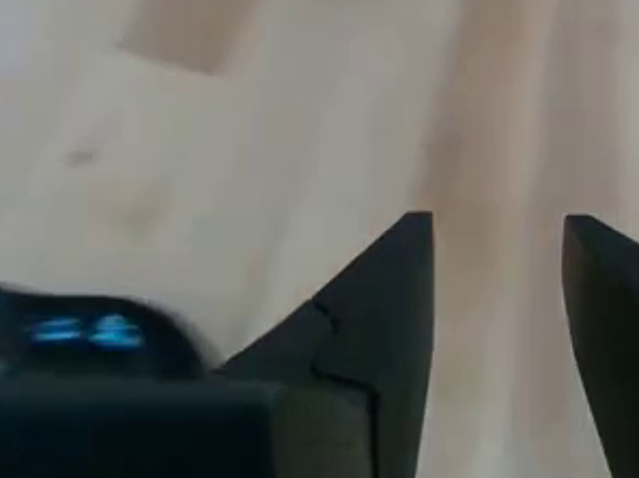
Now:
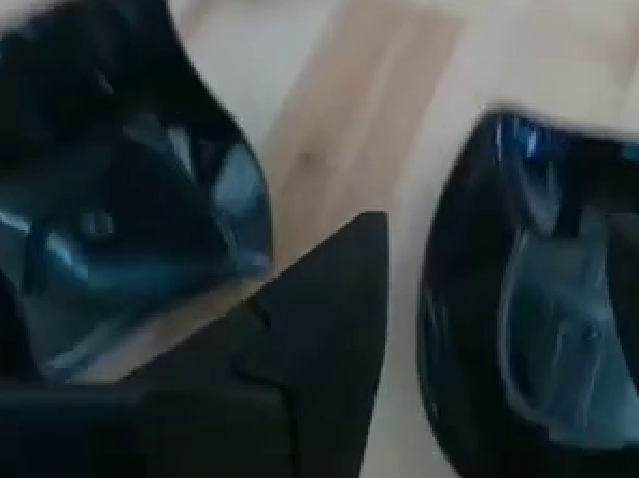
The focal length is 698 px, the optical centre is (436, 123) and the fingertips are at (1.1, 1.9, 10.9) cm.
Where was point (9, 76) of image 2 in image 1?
out of view
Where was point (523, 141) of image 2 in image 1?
[5, 313]
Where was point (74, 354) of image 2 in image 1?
out of view
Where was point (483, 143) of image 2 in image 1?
out of view
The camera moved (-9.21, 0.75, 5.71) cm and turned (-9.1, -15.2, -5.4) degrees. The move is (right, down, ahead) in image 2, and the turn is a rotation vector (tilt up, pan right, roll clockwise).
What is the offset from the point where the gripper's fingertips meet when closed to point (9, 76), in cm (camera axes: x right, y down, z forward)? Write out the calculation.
Same point in image 1: out of view, so can't triangulate
Estimated depth: about 17.2 cm
Right of the camera = (x - centre x) * depth / focal length = (9 - 436) * 17.2 / 698 = -10.5 cm
Down from the camera = (y - centre y) * depth / focal length = (76 - 123) * 17.2 / 698 = -1.2 cm
From the fingertips = (right, down, depth) - fingertips = (-10.5, -1.2, 17.2) - (1.1, 1.9, 10.9) = (-11.6, -3.1, 6.3) cm
Between the fingers? no
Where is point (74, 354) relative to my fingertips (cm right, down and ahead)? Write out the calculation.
Same point in image 1: out of view, so can't triangulate
Estimated depth: about 14.7 cm
Right of the camera = (x - centre x) * depth / focal length = (74 - 436) * 14.7 / 698 = -7.6 cm
Down from the camera = (y - centre y) * depth / focal length = (354 - 123) * 14.7 / 698 = 4.9 cm
From the fingertips = (right, down, depth) - fingertips = (-7.6, 4.9, 14.7) - (1.1, 1.9, 10.9) = (-8.7, 3.0, 3.8) cm
Between the fingers? no
